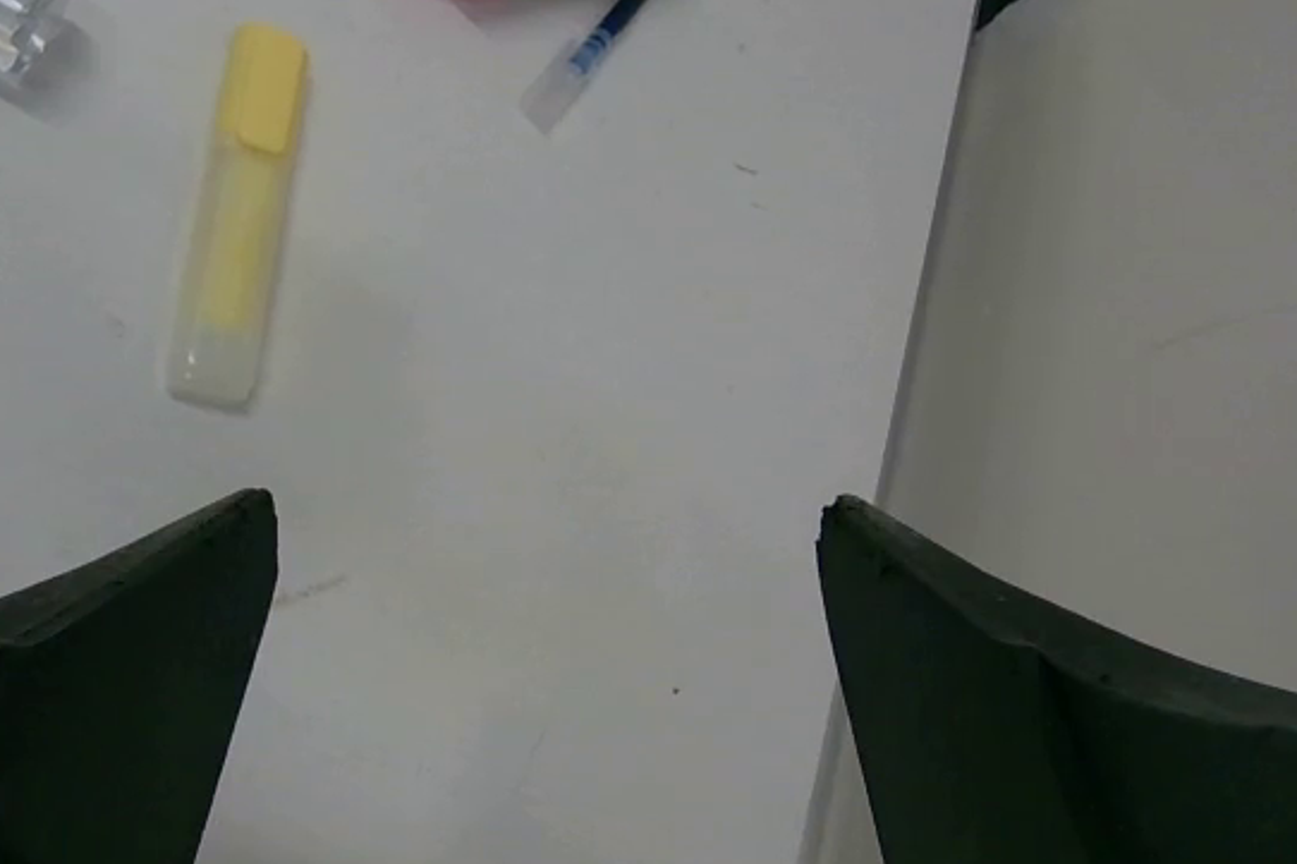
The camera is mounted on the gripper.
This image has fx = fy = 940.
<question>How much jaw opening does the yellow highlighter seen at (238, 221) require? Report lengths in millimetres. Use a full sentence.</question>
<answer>The width across the yellow highlighter seen at (238, 221) works out to 25 mm.</answer>
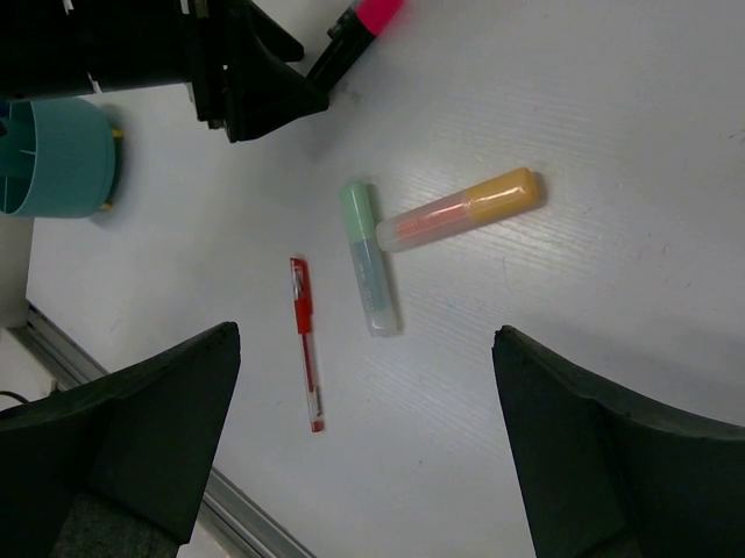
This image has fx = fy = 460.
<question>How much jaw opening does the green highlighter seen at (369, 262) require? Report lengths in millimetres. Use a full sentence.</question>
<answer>The width across the green highlighter seen at (369, 262) works out to 23 mm.</answer>
